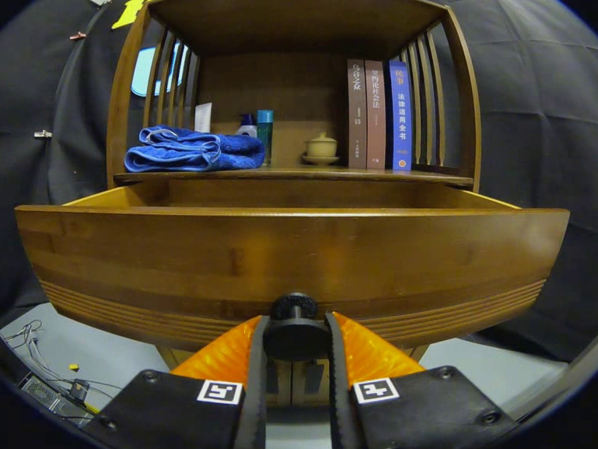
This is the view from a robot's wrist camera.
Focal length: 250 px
From the lens, the teal bottle near column 264, row 129 is about 51.6 centimeters away.
The estimated depth of the folded blue towel near column 194, row 150 from the camera is 29.8 centimeters.
The estimated distance from the wooden drawer near column 294, row 257 to the small cream lidded pot near column 322, row 149 is 42.6 centimeters.
Ranking the wooden drawer near column 294, row 257 and the small cream lidded pot near column 322, row 149 by depth, the farther comes out as the small cream lidded pot.
In the depth comparison of the spot at column 276, row 113 and the spot at column 264, row 262, the closer one is the spot at column 264, row 262.
The camera is separated from the spot at column 239, row 76 by 54.1 centimeters.
From the spot at column 180, row 261 to the folded blue towel near column 194, row 150 it is 21.2 centimeters.
The actual distance between the teal bottle near column 264, row 129 and the spot at column 318, row 124 is close to 14.9 centimeters.
